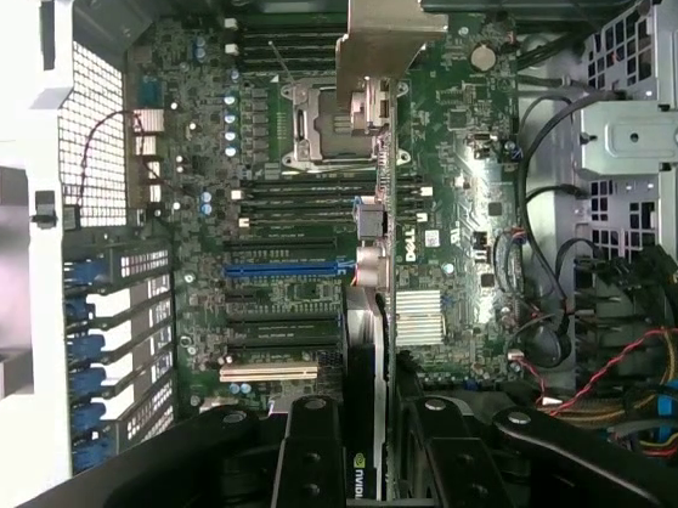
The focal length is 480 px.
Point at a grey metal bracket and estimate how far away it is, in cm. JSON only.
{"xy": [628, 136], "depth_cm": 31.3}
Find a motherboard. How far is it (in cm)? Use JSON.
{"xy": [264, 176], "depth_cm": 38.7}
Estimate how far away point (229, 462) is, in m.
0.092
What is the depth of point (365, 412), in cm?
12.8
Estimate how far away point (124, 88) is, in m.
0.349
